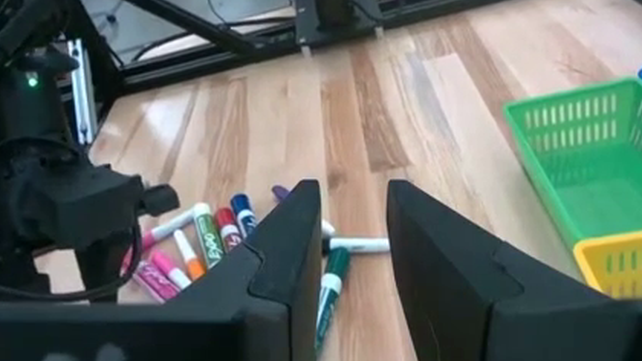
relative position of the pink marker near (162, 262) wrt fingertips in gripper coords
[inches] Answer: 5.5 left, 9.0 down, 10.8 forward
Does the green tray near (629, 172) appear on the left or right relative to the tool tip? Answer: right
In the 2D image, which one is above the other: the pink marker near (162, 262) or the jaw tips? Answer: the jaw tips
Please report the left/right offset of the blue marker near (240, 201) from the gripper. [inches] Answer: 2.8 left
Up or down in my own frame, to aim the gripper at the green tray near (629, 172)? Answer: down
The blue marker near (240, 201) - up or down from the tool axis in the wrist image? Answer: down
